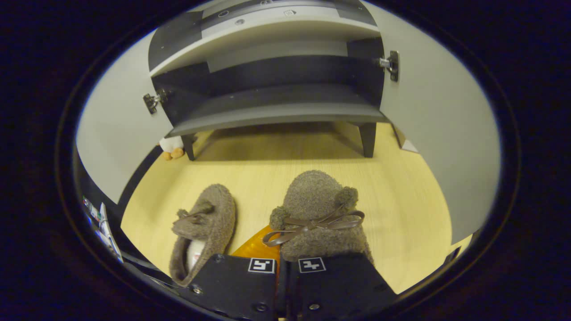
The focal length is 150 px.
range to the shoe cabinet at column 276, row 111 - 23.2 cm
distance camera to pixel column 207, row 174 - 31.6 cm
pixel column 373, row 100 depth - 21.6 cm
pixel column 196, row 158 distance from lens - 37.0 cm
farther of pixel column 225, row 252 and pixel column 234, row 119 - pixel column 234, row 119
